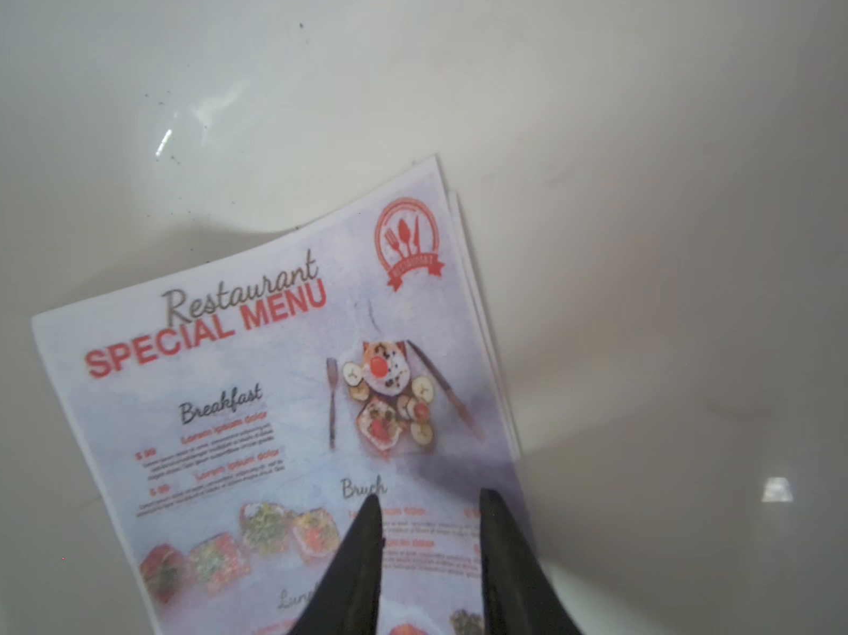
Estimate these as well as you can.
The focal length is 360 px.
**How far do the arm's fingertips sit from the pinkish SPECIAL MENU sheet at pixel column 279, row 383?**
5.8 cm away.

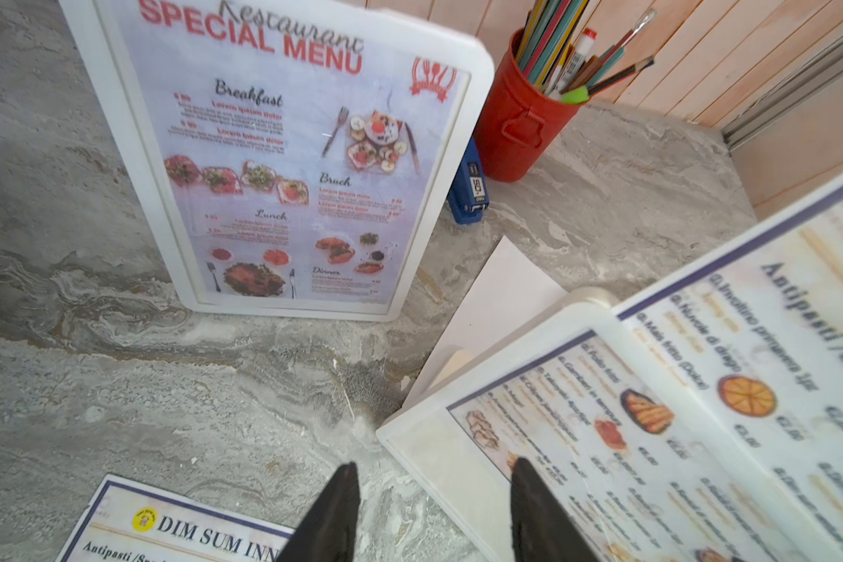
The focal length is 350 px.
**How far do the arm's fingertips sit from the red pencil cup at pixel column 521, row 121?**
32.2 cm away.

